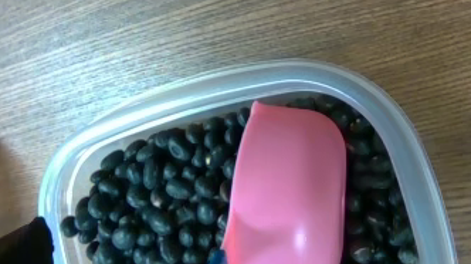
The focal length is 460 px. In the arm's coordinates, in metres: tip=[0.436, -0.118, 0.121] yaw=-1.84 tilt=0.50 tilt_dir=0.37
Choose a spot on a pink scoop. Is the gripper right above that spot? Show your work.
Pink scoop: pixel (285, 222)
Spot straight below the gripper: (344, 168)
Error right in the picture: about -0.016 m
Error up in the picture: about -0.016 m
Picture right, in the arm's axes = (cos(yaw), sin(yaw)) = (cos(-1.84), sin(-1.84)) = (-0.266, -0.964)
Picture up, in the arm's axes = (-sin(yaw), cos(yaw)) = (0.964, -0.266)
Move = error right * picture right + error up * picture up = -0.016 * (-0.266, -0.964) + (-0.016) * (0.964, -0.266) = (-0.011, 0.020) m
Goal = tip + move = (0.436, -0.118) + (-0.011, 0.020) = (0.425, -0.098) m
Distance to move = sqrt((-0.011)^2 + 0.020^2) = 0.023 m
Lined up (within 0.02 m)? 0.023 >= 0.02, so no
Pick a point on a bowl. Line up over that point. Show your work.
Bowl: pixel (200, 97)
Spot straight below the gripper: (344, 168)
Error right in the picture: about -0.054 m
Error up in the picture: about 0.026 m
Picture right, in the arm's axes = (cos(yaw), sin(yaw)) = (cos(-1.84), sin(-1.84)) = (-0.266, -0.964)
Picture up, in the arm's axes = (-sin(yaw), cos(yaw)) = (0.964, -0.266)
Move = error right * picture right + error up * picture up = -0.054 * (-0.266, -0.964) + 0.026 * (0.964, -0.266) = (0.039, 0.045) m
Goal = tip + move = (0.436, -0.118) + (0.039, 0.045) = (0.475, -0.073) m
Distance to move = sqrt(0.039^2 + 0.045^2) = 0.060 m
Lined up before moving (within 0.02 m)? 0.060 >= 0.02, so no
